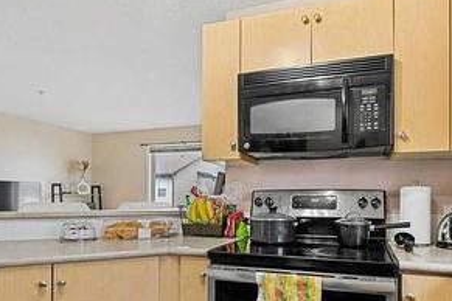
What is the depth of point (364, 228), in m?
1.74
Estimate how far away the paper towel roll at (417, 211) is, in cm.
181.1
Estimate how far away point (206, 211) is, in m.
2.23
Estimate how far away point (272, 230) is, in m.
1.88
